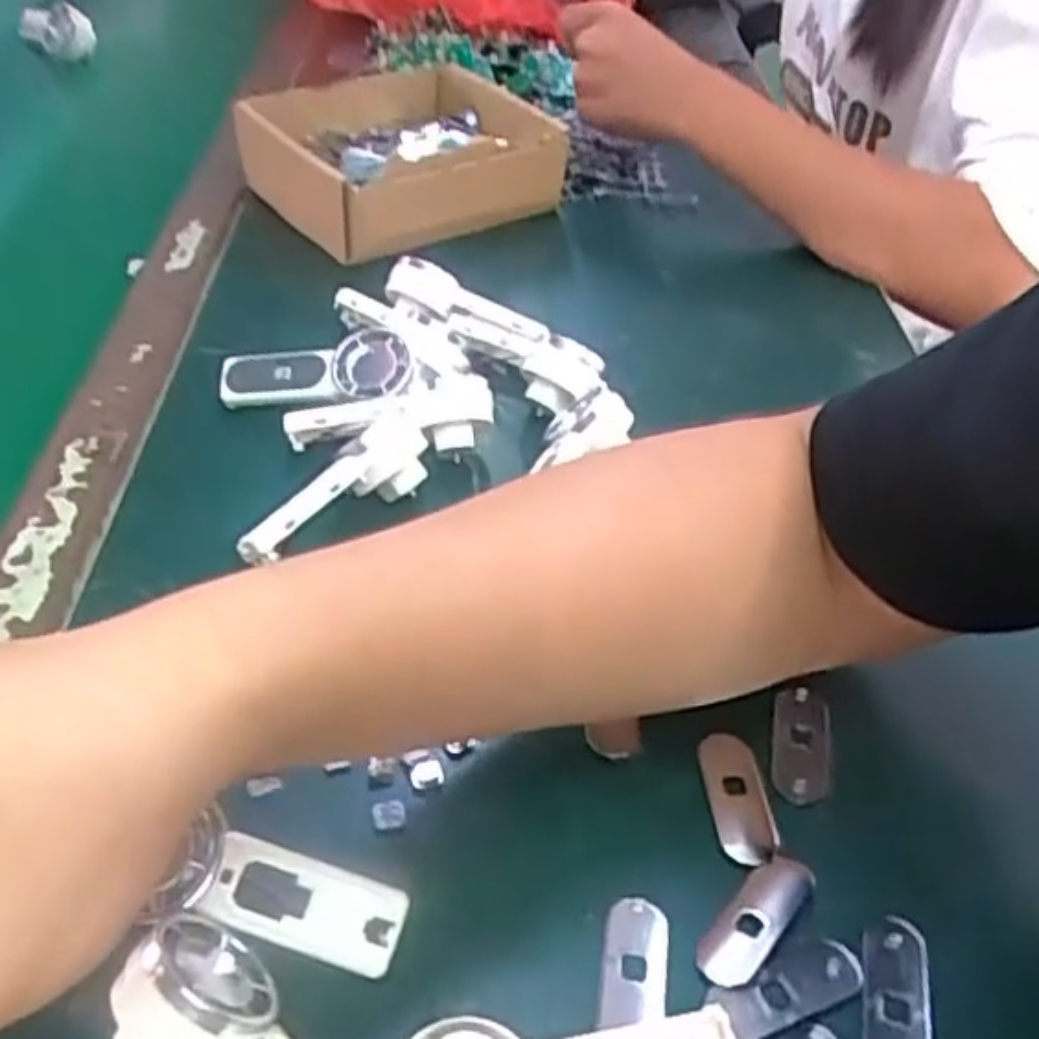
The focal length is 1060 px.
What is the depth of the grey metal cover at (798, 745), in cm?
38.6
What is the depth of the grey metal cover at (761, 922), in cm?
33.1
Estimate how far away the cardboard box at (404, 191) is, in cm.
68.4
